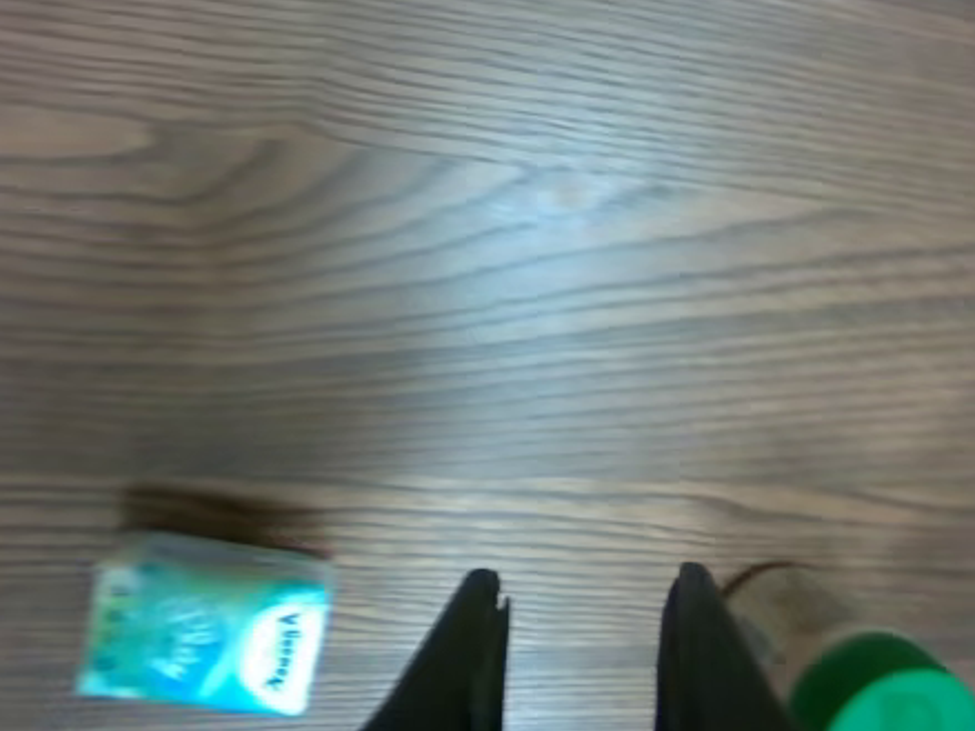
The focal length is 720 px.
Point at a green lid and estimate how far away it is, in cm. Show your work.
Pixel: (880, 701)
Endpoints: (793, 692), (971, 692)
Span in the image = 971 − 793 = 178 px
Physical span ≈ 5.7 cm
Depth = focal length × physical span ÷ span in the image = 720 × 5.7 ÷ 178 = 23.1 cm
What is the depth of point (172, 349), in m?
0.252
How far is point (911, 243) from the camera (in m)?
0.307
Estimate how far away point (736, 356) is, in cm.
29.7
